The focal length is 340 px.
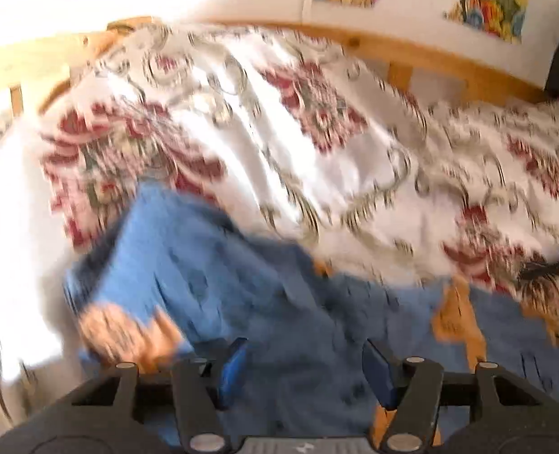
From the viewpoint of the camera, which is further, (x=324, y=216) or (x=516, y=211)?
(x=516, y=211)

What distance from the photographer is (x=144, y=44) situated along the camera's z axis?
1.237ft

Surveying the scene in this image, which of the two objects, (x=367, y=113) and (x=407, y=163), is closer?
(x=407, y=163)

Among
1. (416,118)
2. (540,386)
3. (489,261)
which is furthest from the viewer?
(416,118)

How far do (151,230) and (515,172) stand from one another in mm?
491

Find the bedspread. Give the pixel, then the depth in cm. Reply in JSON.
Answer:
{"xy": [348, 140], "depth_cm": 37.3}

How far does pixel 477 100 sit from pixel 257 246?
70.0 centimetres

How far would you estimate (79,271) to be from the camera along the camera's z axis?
13.1 centimetres

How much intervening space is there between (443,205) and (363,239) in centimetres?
14.4

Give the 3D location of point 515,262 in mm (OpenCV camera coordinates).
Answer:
(253, 32, 294)

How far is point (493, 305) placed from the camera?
22.8 centimetres

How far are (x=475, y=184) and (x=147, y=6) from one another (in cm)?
70.9

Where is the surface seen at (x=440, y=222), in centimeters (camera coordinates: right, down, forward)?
(18.2, -0.8, 35.1)

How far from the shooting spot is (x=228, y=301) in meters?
0.169

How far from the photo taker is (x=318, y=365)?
0.172m

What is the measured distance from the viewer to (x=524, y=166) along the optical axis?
40.3 centimetres

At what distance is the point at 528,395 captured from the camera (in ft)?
0.189

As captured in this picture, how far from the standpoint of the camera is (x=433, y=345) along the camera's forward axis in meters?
0.198
